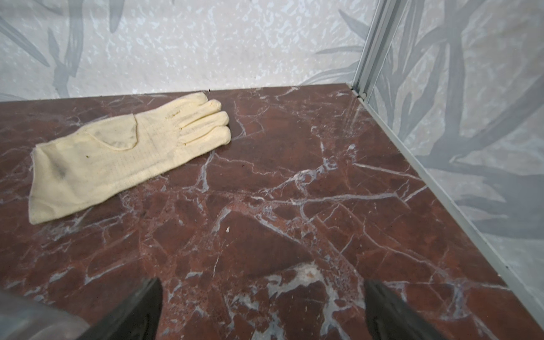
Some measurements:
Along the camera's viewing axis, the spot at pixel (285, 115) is 358 mm out.
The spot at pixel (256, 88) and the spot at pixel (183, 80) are 147 mm apart.
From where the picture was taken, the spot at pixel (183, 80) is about 411 mm away.
